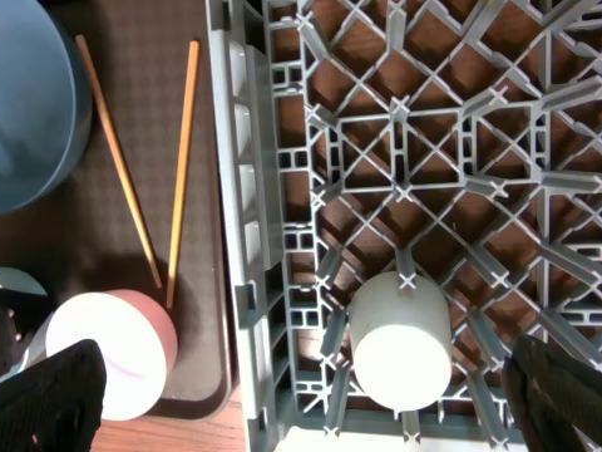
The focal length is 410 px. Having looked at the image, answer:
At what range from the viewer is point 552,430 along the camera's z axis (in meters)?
0.08

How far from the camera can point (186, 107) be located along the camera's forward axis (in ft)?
1.16

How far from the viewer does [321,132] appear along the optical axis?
328 mm

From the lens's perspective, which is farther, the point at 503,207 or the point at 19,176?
the point at 19,176

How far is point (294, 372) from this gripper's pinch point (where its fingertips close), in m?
0.28

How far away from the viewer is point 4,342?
0.31 meters

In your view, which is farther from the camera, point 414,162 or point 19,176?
point 19,176

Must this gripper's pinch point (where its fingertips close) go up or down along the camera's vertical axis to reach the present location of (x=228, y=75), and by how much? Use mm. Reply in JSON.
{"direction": "up", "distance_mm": 128}

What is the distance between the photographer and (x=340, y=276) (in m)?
0.36

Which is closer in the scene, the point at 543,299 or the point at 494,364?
the point at 494,364

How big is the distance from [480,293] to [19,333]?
1.253ft

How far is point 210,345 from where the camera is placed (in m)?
0.39

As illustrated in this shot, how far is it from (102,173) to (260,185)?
182mm

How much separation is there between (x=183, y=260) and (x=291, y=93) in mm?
181

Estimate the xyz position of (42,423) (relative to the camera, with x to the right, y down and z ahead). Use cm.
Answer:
(-4.8, 3.7, 7.5)

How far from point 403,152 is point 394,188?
0.03m

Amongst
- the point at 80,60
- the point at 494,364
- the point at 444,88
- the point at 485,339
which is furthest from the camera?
the point at 80,60

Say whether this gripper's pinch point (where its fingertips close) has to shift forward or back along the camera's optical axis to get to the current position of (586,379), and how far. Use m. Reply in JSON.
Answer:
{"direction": "back", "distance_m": 0.023}

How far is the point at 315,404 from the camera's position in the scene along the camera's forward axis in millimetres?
370

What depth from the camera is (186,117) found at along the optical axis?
35.6cm

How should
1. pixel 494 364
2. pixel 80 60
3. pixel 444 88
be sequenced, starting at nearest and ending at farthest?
pixel 494 364
pixel 444 88
pixel 80 60

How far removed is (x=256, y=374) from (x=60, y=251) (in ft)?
0.85

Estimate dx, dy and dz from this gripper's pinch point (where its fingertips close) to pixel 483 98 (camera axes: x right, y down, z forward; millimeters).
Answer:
(117, -115, 162)

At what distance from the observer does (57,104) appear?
14.99 inches

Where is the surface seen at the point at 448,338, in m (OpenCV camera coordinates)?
(0.094, 0.072, 0.260)

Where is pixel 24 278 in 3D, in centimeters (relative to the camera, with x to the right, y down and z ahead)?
(-28.4, 5.3, 41.3)

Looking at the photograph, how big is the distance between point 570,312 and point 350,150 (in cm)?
20.7
